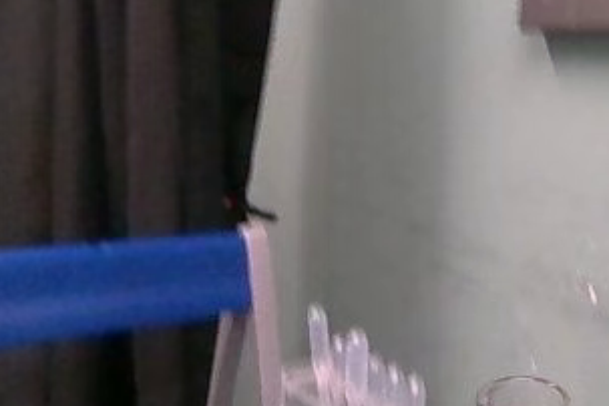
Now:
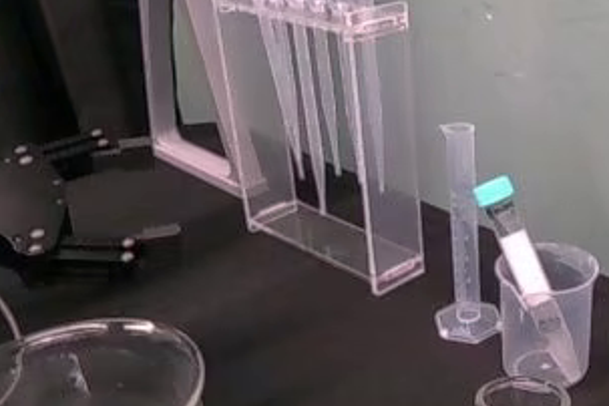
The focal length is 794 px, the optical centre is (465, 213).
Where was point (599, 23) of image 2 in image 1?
out of view
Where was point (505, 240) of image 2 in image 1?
out of view
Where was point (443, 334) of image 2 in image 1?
out of view
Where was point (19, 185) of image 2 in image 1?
out of view
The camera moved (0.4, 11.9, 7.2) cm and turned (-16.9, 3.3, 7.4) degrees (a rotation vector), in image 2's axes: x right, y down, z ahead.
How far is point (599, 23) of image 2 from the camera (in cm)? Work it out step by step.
Match in image 1: out of view, so can't triangulate
Depth ≈ 82.0 cm
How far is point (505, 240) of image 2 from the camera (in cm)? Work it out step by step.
Match in image 1: out of view, so can't triangulate
Depth ≈ 42.8 cm
